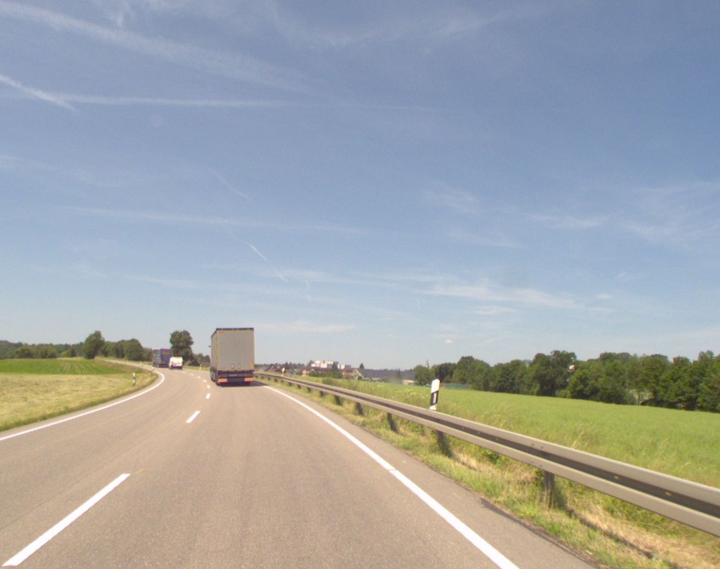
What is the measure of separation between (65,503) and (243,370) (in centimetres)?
3301

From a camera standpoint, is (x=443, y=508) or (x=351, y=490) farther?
(x=351, y=490)

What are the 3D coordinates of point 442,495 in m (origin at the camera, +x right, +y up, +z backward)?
(0.90, -2.39, -6.84)

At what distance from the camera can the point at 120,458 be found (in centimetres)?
941

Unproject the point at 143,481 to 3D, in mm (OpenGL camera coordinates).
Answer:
(-2927, -2592, -7468)

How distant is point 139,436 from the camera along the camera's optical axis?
489 inches

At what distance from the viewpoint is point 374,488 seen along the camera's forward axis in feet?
23.7

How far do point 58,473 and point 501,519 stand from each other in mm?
6336

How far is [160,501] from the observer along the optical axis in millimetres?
6321

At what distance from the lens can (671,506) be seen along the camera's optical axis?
4511 mm

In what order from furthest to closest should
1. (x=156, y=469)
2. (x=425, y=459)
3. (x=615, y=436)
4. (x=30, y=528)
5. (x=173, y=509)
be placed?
(x=615, y=436) > (x=425, y=459) > (x=156, y=469) > (x=173, y=509) > (x=30, y=528)

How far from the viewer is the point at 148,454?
389 inches

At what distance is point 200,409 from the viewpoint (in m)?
20.5

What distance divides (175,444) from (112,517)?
567 centimetres

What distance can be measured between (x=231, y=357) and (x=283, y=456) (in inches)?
1183

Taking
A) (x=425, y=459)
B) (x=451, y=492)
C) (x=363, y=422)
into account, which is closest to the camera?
(x=451, y=492)

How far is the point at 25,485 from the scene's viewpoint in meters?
7.17

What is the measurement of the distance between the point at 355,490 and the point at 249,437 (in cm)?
577

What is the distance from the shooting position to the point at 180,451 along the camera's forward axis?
400 inches

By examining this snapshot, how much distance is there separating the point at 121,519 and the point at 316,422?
987cm

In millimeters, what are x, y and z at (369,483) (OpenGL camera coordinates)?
(91, -2505, -7499)

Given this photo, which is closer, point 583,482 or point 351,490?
point 583,482

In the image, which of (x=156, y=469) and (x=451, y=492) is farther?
(x=156, y=469)
